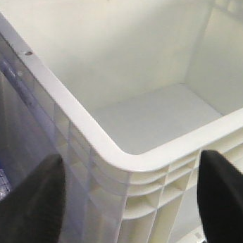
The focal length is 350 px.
How far away from the viewer does the surface at (67, 23) sit?
427 millimeters
Tell which is farther away: the surface at (136, 15) or the surface at (38, 43).
the surface at (136, 15)
From where this photo was taken, how far away is the bin at (147, 55)?
553 millimeters
